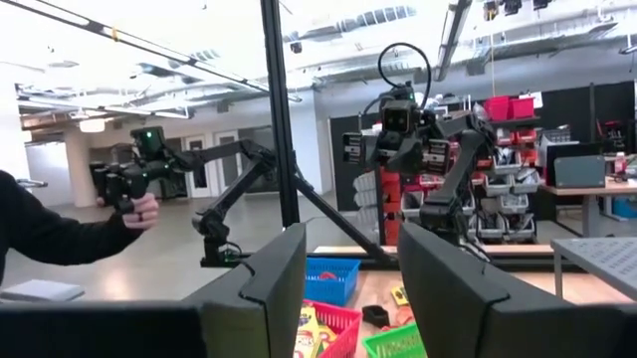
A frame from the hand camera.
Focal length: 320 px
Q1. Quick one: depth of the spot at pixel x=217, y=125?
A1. 5129 mm

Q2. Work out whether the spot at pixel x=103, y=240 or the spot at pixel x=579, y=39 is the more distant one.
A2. The spot at pixel x=579, y=39

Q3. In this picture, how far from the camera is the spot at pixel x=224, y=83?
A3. 5083 mm

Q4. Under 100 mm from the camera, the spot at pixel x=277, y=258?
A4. Yes

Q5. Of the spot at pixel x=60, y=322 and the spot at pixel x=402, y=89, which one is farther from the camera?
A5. The spot at pixel x=402, y=89

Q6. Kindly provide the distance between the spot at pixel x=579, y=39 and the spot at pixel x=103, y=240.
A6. 5413 mm

